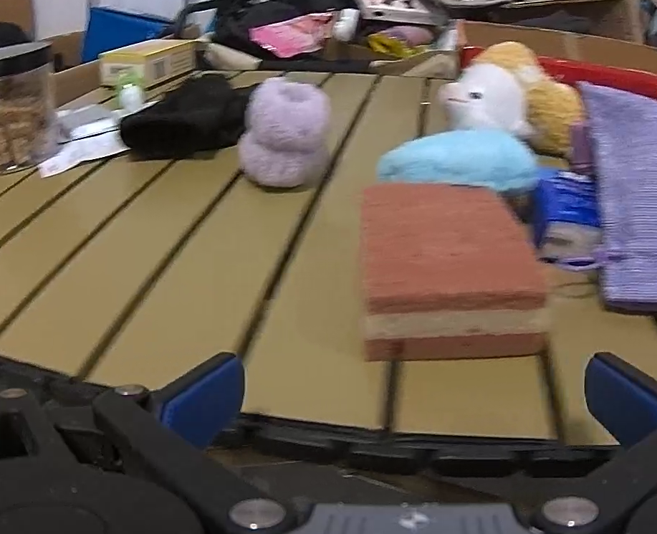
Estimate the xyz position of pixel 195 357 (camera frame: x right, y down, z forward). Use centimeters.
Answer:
(-5.3, 3.6, 20.6)

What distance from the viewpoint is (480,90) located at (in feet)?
1.10

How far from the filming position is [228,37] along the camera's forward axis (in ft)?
2.52

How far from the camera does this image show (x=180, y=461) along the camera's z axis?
7.6 centimetres

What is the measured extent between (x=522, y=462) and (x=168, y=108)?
0.35m

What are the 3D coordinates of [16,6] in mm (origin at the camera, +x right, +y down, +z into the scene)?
(-906, -684, 1177)

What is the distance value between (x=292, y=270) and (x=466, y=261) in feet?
0.30

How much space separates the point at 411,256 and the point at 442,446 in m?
0.07

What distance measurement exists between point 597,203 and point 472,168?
0.07m

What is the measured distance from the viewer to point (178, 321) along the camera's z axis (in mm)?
225

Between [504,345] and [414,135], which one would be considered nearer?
[504,345]

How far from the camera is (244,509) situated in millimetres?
64

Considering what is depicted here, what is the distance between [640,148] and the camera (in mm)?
234

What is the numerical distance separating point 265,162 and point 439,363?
0.18 m

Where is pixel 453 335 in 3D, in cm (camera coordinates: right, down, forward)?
(4.6, 2.6, 19.4)

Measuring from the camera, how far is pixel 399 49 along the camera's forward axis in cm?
72.5

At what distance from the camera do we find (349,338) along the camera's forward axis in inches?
8.46

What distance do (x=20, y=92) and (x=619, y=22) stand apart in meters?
0.80

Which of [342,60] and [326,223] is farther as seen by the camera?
[342,60]

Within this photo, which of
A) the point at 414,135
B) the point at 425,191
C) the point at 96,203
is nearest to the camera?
the point at 425,191

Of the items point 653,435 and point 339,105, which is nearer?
point 653,435

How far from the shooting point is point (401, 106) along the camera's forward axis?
20.11 inches

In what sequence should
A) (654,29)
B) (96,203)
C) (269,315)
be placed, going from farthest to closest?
(654,29), (96,203), (269,315)
